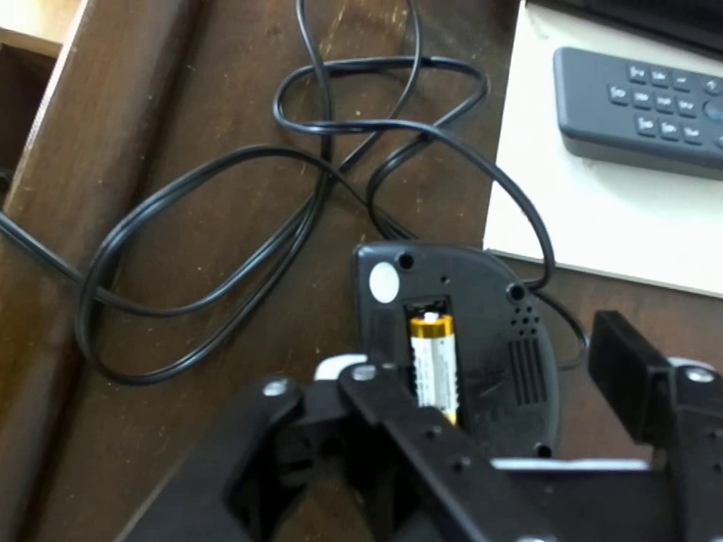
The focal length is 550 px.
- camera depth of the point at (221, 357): 8.5 inches
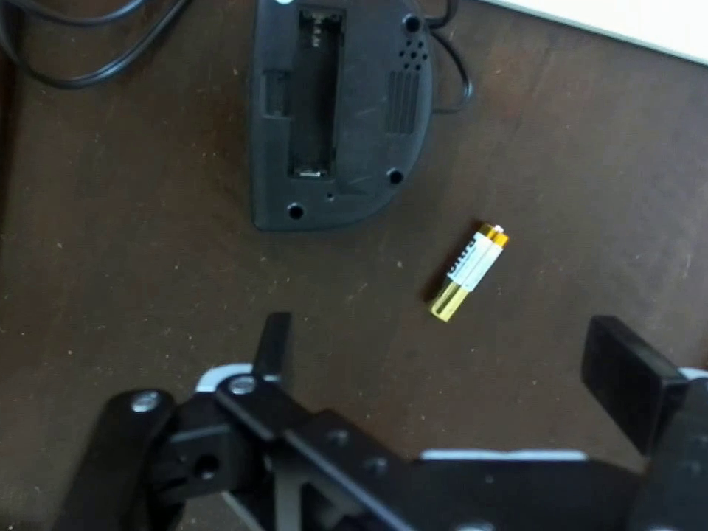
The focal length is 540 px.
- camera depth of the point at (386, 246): 10.0 inches
